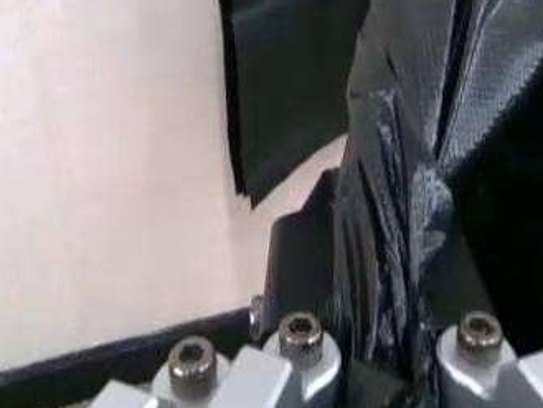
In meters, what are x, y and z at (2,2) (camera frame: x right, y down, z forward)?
(-0.162, -0.091, 0.334)

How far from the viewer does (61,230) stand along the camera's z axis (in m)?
0.43

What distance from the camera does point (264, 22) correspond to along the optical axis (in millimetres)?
333

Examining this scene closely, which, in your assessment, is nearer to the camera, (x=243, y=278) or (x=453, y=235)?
(x=453, y=235)

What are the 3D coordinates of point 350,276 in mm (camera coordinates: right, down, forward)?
(16, 11, 104)

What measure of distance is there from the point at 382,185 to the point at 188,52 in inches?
11.78

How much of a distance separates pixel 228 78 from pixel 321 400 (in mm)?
276

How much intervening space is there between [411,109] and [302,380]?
51 mm

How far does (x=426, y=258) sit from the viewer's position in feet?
0.32

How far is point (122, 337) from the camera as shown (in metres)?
0.51

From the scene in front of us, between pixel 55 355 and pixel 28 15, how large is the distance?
9.73 inches

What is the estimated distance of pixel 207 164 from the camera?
43.8 centimetres

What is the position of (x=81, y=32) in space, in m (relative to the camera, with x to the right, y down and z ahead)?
(-0.122, -0.084, 0.355)

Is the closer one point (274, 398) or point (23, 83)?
point (274, 398)

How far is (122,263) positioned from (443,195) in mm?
393

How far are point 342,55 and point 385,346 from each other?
0.32 m

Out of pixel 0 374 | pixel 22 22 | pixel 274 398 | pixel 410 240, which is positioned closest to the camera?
pixel 274 398

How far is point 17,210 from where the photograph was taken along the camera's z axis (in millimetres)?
406

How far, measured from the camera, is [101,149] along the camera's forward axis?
0.40 m

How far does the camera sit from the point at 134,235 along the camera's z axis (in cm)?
44.9

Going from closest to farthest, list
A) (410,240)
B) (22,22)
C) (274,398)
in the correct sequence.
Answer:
(274,398)
(410,240)
(22,22)

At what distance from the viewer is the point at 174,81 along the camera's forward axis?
1.286 ft

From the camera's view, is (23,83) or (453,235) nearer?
(453,235)
